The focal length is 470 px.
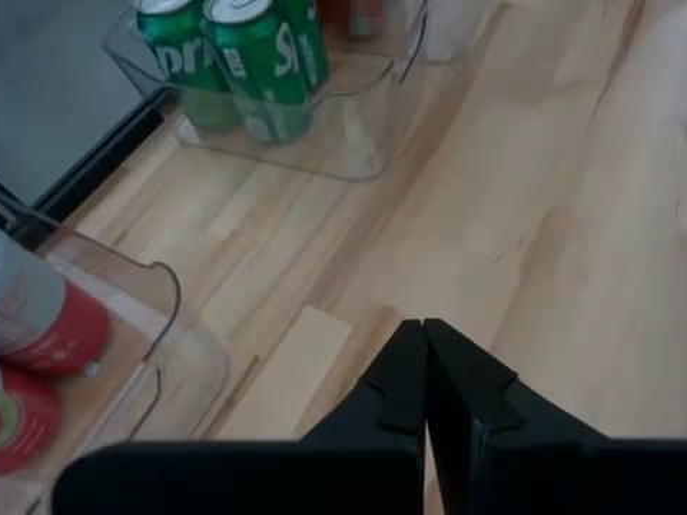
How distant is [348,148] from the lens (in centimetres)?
39.1

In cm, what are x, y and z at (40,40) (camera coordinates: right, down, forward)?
(-137.8, -99.0, 220.2)

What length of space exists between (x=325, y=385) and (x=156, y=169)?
0.277 metres

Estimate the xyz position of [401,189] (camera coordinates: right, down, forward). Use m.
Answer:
(0.051, -0.059, 0.400)

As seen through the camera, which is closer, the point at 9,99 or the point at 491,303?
the point at 491,303

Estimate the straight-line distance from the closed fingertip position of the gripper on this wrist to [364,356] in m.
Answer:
0.225

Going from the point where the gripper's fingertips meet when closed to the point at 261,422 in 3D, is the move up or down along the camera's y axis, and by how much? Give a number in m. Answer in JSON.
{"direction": "down", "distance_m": 0.091}

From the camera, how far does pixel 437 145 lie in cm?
41.9

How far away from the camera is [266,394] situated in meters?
0.325

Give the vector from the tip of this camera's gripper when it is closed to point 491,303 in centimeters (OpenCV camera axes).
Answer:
(9.1, 1.4, 22.4)

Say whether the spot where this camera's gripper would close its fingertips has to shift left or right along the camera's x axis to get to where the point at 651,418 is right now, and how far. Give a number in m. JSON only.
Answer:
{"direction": "right", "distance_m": 0.177}

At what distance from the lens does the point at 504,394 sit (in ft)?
0.220

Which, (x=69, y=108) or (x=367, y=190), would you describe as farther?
(x=69, y=108)

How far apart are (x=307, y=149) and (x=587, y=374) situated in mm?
283

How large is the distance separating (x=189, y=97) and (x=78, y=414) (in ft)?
0.848

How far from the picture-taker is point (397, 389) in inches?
2.76

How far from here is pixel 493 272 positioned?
0.345 metres

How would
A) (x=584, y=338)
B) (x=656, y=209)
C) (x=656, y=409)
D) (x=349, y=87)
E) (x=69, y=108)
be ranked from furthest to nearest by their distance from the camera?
(x=69, y=108)
(x=349, y=87)
(x=656, y=209)
(x=584, y=338)
(x=656, y=409)

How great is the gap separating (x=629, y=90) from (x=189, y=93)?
0.397 m

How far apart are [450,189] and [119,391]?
30.1 cm

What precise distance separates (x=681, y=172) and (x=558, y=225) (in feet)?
0.389

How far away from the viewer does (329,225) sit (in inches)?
15.42

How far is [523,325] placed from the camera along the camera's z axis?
12.61 inches

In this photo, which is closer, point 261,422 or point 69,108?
point 261,422

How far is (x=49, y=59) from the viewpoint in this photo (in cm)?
210.9

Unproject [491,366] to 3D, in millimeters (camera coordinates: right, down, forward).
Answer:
(26, 19, 78)

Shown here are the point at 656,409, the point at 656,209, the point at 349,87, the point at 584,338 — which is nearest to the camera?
the point at 656,409
